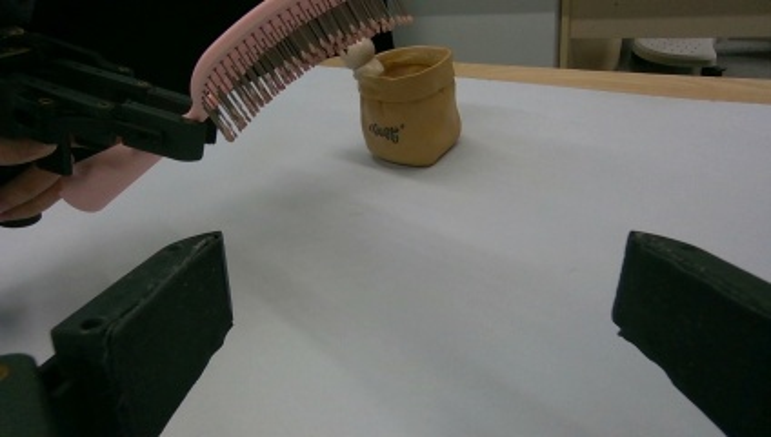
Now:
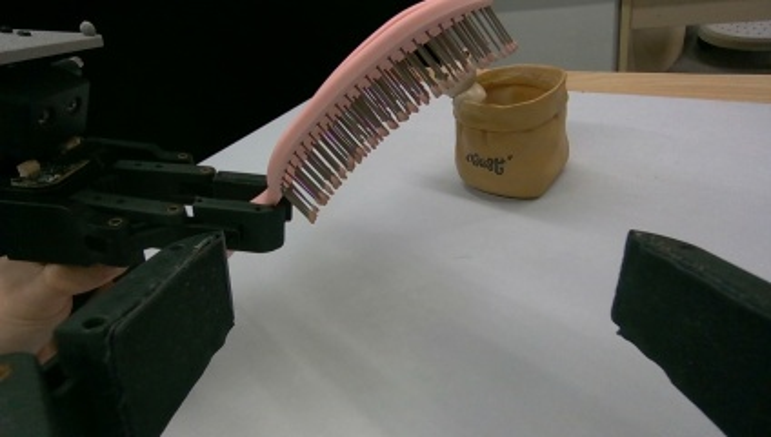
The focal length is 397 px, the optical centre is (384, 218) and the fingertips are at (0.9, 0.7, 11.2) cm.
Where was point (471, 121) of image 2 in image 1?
[369, 92]
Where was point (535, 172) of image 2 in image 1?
[425, 140]
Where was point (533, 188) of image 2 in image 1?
[425, 156]
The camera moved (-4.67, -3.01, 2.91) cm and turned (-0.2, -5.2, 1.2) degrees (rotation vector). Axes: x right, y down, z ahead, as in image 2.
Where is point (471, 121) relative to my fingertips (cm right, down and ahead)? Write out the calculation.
Match in image 1: (369, 92)
Lens distortion: small
Without the rotation = (369, 92) rotated by (0.2, 5.2, -1.2) degrees = (402, 90)
Shift in x = 402 - 471 = -69 px
Pixels from centre = 402 - 384 = 18 px
Depth = (focal length * move right - pixels from centre * move ahead) / shift = (397 * (-4.67) - 18 * 2.91) / (-69) = (-1853.99 - 52.38) / (-69) = -1906.37 / (-69) = 27.6 cm
Right of the camera = (x - centre x) * depth / focal length = (471 - 384) * 27.6 / 397 = 6.0 cm
Down from the camera = (y - centre y) * depth / focal length = (121 - 218) * 27.6 / 397 = -6.7 cm
Offset = (right, down, depth) - fingertips = (6.0, -6.7, 27.6) - (0.9, 0.7, 11.2) = (5.1, -7.4, 16.4) cm
Between the fingers? no
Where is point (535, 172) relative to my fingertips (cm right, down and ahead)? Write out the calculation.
Match in image 1: (425, 140)
Lens distortion: small
Without the rotation = (425, 140) rotated by (0.2, 5.2, -1.2) degrees = (460, 136)
Shift in x = 460 - 535 = -75 px
Pixels from centre = 460 - 384 = 76 px
Depth = (focal length * move right - pixels from centre * move ahead) / shift = (397 * (-4.67) - 76 * 2.91) / (-75) = (-1853.99 - 221.16) / (-75) = -2075.15 / (-75) = 27.7 cm
Right of the camera = (x - centre x) * depth / focal length = (535 - 384) * 27.7 / 397 = 10.5 cm
Down from the camera = (y - centre y) * depth / focal length = (172 - 218) * 27.7 / 397 = -3.2 cm
Offset = (right, down, depth) - fingertips = (10.5, -3.2, 27.7) - (0.9, 0.7, 11.2) = (9.6, -3.9, 16.5) cm
Between the fingers? no
